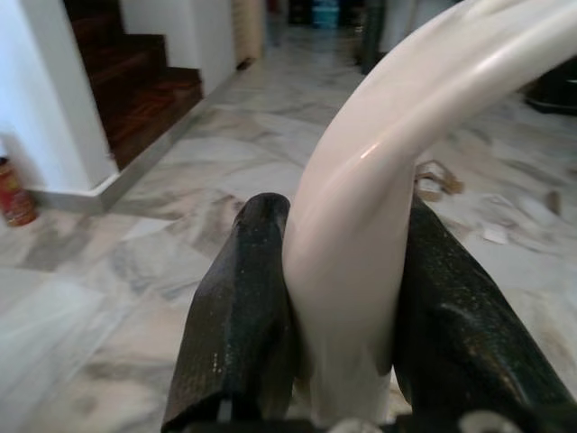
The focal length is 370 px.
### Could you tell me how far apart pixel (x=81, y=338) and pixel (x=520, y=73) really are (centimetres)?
Approx. 109.9 centimetres

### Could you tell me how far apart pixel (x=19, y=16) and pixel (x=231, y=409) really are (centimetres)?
Approx. 125.0 centimetres

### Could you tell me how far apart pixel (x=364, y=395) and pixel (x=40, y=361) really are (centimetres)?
Approx. 108.7 centimetres

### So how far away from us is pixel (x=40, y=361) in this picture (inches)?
Approx. 35.2 inches

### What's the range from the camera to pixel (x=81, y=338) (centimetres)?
Approx. 93.6 centimetres

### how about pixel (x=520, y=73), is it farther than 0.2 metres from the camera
No

